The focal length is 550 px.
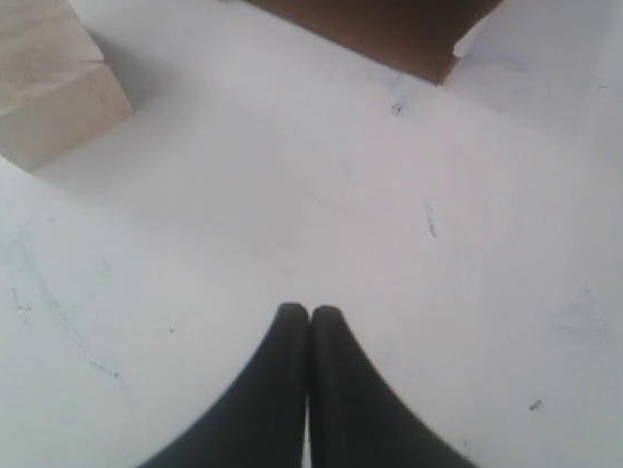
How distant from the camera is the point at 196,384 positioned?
26.1cm

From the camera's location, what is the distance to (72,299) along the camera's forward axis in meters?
0.261

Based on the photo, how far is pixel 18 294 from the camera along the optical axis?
0.259 m

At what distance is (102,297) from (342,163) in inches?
5.27

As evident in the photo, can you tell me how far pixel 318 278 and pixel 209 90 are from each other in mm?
113

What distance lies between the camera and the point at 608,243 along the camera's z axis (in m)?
0.295

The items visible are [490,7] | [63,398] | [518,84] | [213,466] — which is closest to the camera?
[213,466]

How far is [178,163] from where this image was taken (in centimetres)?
27.8

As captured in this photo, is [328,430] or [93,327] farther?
[93,327]

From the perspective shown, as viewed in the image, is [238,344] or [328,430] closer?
[328,430]

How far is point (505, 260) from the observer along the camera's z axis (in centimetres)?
28.7

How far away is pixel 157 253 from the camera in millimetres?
269

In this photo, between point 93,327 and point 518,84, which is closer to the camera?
point 93,327

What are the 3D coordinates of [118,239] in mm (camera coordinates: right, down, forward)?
(-93, 2, 268)

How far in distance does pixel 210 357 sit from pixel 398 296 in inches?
3.75

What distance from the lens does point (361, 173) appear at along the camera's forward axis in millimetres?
287

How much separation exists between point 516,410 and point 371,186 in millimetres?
129

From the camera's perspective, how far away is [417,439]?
7.3cm

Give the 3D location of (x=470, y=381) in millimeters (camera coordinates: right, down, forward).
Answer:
(77, 71, 275)

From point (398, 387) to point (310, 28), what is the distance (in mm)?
191

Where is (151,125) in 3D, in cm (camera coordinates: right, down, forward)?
(-8.1, -5.5, 27.9)

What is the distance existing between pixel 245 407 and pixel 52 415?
21.1 cm

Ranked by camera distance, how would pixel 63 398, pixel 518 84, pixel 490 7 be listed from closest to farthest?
pixel 490 7, pixel 63 398, pixel 518 84
